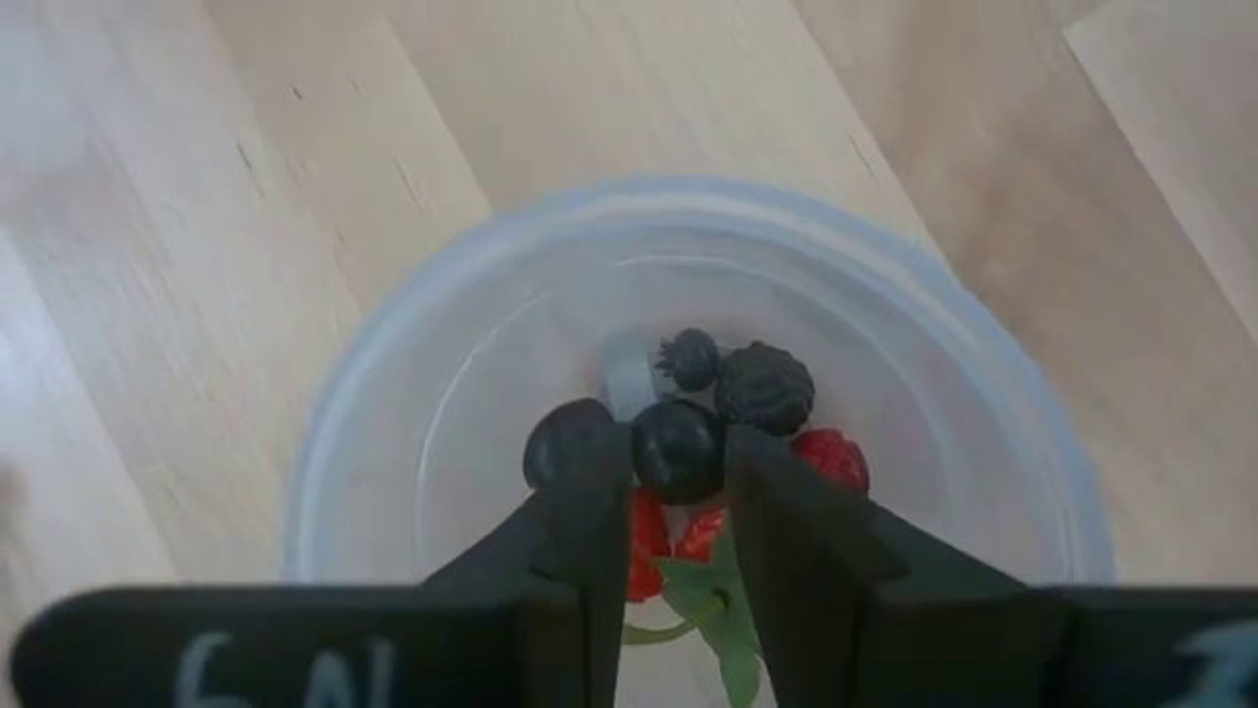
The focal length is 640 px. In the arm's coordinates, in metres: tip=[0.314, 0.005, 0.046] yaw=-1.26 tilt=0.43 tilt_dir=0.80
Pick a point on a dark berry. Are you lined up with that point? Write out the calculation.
Dark berry: pixel (688, 364)
Where the gripper would land: (717, 427)
Error right in the image ≈ -0.005 m
Error up in the image ≈ 0.016 m
Image right, in the arm's axes = (cos(yaw), sin(yaw)) = (cos(-1.26), sin(-1.26)) = (0.306, -0.952)
Image up, in the arm's axes = (-sin(yaw), cos(yaw)) = (0.952, 0.306)
Move = error right * image right + error up * image up = -0.005 * (0.306, -0.952) + 0.016 * (0.952, 0.306) = (0.014, 0.010) m
New position = tip + move = (0.314, 0.005) + (0.014, 0.010) = (0.328, 0.015) m
Length of the move = sqrt(0.014^2 + 0.010^2) = 0.017 m
Lined up (within 0.02 m)? 0.017 < 0.02, so yes
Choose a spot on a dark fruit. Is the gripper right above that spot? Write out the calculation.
Dark fruit: pixel (767, 390)
Where the gripper would land: (717, 427)
Error right in the image ≈ 0.012 m
Error up in the image ≈ 0.011 m
Image right, in the arm's axes = (cos(yaw), sin(yaw)) = (cos(-1.26), sin(-1.26)) = (0.306, -0.952)
Image up, in the arm's axes = (-sin(yaw), cos(yaw)) = (0.952, 0.306)
Move = error right * image right + error up * image up = 0.012 * (0.306, -0.952) + 0.011 * (0.952, 0.306) = (0.014, -0.008) m
New position = tip + move = (0.314, 0.005) + (0.014, -0.008) = (0.328, -0.003) m
Length of the move = sqrt(0.014^2 + (-0.008)^2) = 0.016 m
Lined up (within 0.02 m)? 0.016 < 0.02, so yes
